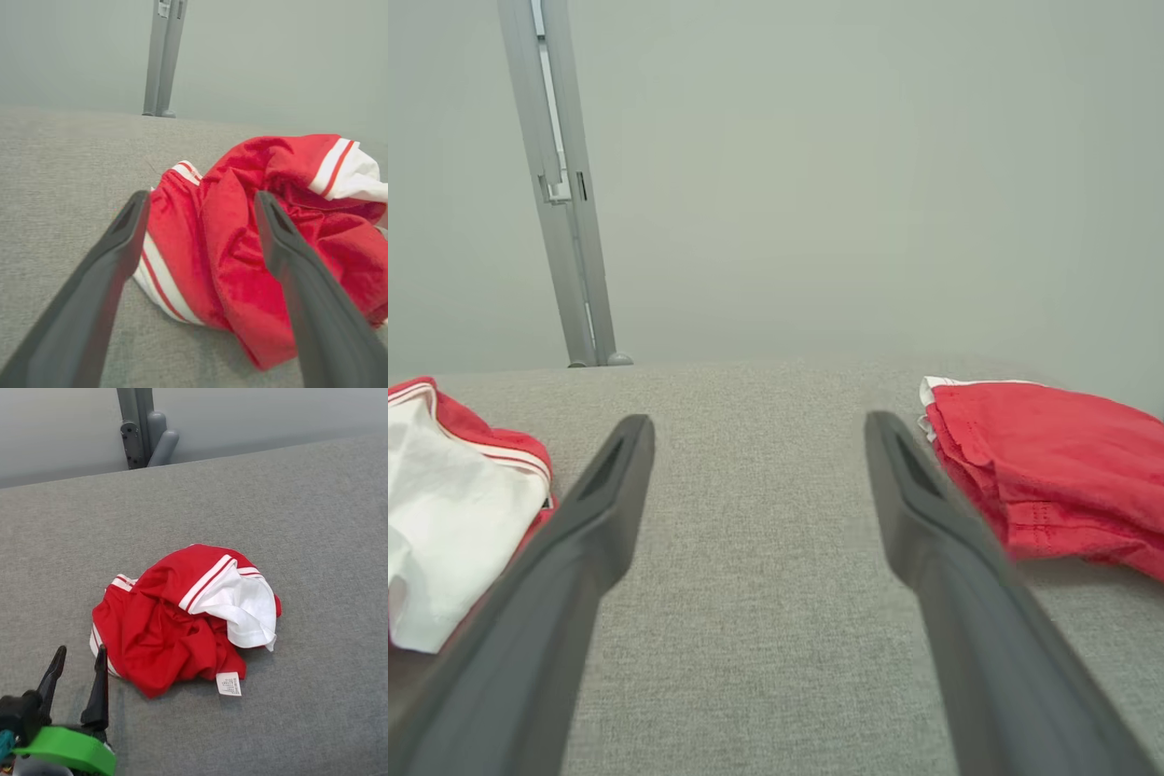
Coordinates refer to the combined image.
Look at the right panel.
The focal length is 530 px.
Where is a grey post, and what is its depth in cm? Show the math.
Location: (559, 220)
Edges: (532, 188), (590, 177)
Size in the image = √((590 - 532)² + (188 - 177)²) = 59 px
True size ≈ 7.3 cm
Depth = focal length × true size / size in the image = 530 × 7.3 / 59 = 65.6 cm
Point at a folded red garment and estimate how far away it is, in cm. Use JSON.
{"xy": [1118, 495], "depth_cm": 24.1}
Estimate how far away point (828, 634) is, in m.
0.23
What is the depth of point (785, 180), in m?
0.67
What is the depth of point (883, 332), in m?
0.76
